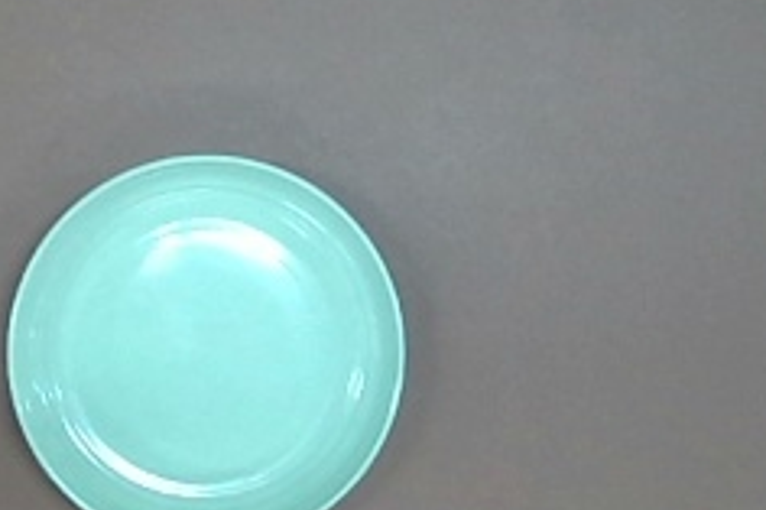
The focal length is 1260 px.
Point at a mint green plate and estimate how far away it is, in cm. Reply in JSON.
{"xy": [209, 355], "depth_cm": 65.0}
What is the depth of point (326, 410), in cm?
65.2
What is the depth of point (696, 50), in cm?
64.0
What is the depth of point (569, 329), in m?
0.654
